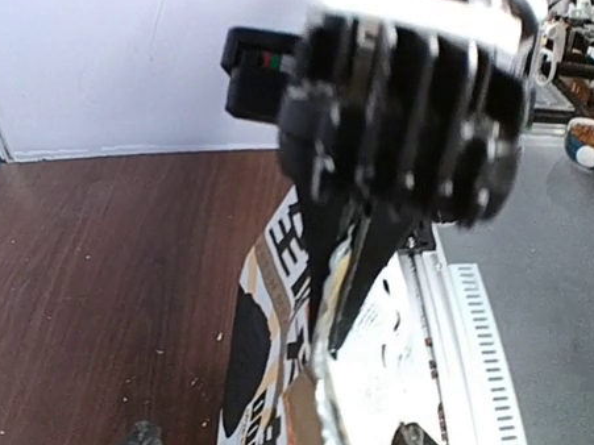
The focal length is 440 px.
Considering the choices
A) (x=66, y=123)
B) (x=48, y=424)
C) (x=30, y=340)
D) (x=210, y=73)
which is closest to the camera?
(x=48, y=424)

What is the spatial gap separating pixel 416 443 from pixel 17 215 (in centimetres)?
73.7

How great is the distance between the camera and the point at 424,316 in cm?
48.5

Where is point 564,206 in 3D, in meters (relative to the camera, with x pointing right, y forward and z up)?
(0.419, 0.611, 0.025)

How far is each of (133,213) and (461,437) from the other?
0.524 meters

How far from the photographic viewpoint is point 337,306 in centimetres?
14.6

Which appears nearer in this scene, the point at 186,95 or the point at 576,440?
the point at 576,440

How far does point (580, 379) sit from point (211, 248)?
0.479 m

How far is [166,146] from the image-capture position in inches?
30.43

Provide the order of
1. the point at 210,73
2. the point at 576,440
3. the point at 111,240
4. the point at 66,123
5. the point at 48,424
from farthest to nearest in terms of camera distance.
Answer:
the point at 66,123
the point at 210,73
the point at 111,240
the point at 48,424
the point at 576,440

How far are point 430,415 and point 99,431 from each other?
0.331 m

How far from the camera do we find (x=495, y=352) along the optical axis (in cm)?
44.2

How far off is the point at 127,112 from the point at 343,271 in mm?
721

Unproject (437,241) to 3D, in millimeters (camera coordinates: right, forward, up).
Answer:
(186, 567, -25)

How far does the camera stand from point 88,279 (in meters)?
0.532

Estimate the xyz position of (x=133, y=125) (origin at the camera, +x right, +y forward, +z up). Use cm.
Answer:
(-30.0, 76.5, 17.8)

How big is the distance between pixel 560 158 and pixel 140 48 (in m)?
0.760

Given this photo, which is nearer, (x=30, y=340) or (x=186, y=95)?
(x=30, y=340)

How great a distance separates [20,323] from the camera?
0.478 meters

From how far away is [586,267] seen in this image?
1.697ft

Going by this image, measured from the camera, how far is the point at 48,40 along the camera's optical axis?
652 millimetres

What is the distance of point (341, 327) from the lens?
148 millimetres

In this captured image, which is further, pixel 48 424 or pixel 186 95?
pixel 186 95
